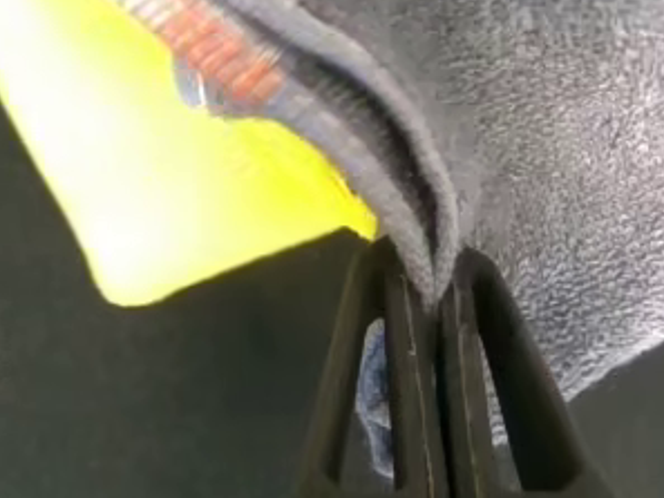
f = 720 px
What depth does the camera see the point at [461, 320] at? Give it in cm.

10.0 cm from the camera.

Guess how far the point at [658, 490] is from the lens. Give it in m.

Roughly 0.326 m.

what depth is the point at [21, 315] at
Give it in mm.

The point at [21, 315] sits about 206 mm away.

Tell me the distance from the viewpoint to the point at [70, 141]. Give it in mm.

I'd say 170 mm.

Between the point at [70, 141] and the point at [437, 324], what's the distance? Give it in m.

Approximately 0.108 m.

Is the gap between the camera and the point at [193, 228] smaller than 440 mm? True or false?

True.

